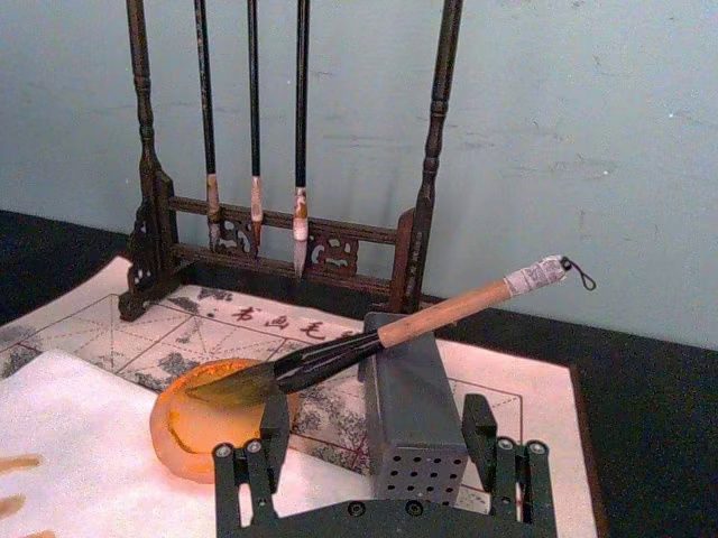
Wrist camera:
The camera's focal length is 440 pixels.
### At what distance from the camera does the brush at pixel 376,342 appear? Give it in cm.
27.5 cm

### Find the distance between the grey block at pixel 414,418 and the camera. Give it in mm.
228 mm

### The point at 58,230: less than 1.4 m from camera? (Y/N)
Y

